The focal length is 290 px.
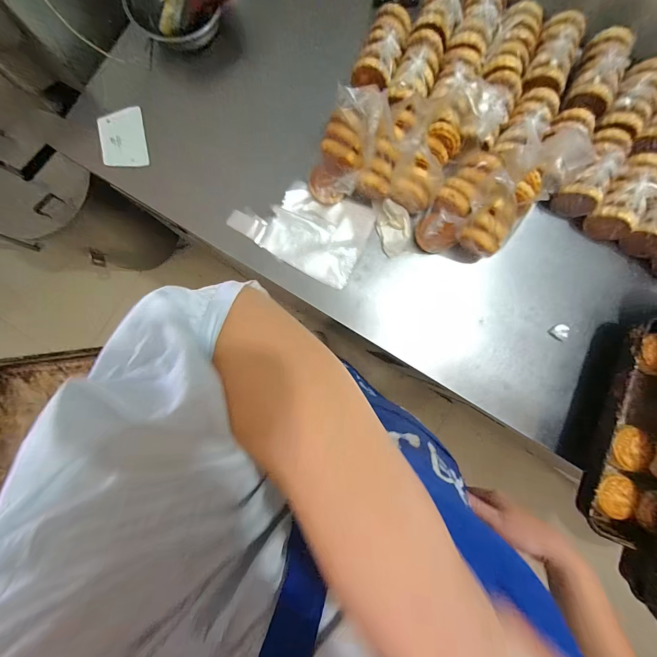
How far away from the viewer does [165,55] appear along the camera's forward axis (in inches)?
25.97

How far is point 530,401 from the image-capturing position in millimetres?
600

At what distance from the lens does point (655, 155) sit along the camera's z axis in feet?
1.81

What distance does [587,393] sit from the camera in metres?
0.58

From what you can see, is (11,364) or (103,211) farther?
(103,211)

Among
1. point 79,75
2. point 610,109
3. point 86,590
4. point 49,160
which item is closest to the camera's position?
point 86,590

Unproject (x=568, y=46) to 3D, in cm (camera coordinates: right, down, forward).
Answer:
(45.4, -53.5, 55.2)

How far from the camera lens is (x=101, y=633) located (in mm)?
115

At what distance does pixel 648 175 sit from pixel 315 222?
627 millimetres

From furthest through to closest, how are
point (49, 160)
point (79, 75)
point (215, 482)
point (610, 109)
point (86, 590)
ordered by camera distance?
point (49, 160), point (79, 75), point (610, 109), point (215, 482), point (86, 590)

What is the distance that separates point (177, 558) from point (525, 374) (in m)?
0.67

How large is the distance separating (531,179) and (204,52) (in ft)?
2.53

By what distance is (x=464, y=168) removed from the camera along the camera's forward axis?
55.8 cm

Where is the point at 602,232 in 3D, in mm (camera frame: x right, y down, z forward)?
(552, -193, 587)

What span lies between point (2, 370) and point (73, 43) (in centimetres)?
73.4

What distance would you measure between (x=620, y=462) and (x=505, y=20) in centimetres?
86.0

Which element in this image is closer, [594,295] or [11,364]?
[594,295]

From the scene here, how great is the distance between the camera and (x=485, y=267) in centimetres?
60.8

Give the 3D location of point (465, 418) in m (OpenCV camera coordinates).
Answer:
(0.622, 0.410, 1.326)

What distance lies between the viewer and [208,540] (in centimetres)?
15.1

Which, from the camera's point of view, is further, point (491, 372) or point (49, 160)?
point (49, 160)

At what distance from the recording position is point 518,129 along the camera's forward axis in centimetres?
55.2

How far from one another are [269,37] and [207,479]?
923 mm
